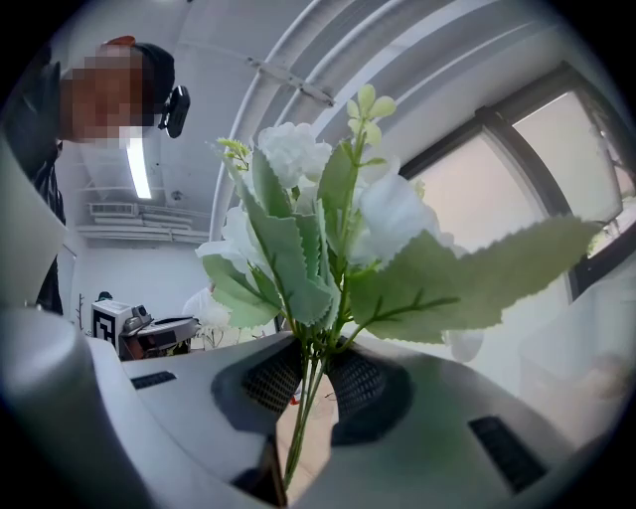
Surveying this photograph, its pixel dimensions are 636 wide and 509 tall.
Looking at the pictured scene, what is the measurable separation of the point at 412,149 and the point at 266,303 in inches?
37.60

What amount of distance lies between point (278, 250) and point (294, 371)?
81 mm

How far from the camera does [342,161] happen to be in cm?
8.1

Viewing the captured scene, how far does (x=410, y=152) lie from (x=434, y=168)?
153 millimetres

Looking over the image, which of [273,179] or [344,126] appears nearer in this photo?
[273,179]

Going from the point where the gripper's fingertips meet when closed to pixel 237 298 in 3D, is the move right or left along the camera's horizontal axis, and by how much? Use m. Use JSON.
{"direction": "left", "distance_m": 0.049}

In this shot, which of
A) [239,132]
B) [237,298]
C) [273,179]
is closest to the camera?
[273,179]

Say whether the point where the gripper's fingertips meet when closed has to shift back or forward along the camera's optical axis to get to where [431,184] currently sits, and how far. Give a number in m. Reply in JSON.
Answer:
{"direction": "forward", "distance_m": 0.526}

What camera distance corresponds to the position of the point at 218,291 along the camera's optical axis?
0.096 meters

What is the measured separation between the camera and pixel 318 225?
7.7 centimetres

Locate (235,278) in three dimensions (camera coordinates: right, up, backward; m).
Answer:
(-0.056, -0.016, -0.094)

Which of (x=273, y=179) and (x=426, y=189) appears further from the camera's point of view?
(x=426, y=189)

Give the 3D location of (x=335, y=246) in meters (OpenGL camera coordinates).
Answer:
(0.011, 0.005, -0.087)

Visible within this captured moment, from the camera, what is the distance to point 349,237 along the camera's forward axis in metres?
0.085

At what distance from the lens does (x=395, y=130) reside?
0.524 m

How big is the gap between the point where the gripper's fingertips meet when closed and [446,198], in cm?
87.4

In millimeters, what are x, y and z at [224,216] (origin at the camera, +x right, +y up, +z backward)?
(-715, 299, -1026)

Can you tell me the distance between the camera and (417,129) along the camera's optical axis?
1.675ft

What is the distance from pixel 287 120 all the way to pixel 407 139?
1.947ft

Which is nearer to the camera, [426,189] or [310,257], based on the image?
[310,257]

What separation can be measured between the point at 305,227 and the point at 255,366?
6.9 cm

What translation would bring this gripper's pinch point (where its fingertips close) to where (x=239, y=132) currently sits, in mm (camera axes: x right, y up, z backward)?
(-365, 643, -449)

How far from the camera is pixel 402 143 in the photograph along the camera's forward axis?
1.927ft

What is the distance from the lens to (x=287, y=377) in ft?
0.251

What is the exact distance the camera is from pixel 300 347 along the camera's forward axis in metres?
0.092

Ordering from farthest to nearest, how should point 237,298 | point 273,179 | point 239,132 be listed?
point 239,132, point 237,298, point 273,179

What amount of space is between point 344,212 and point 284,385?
0.110m
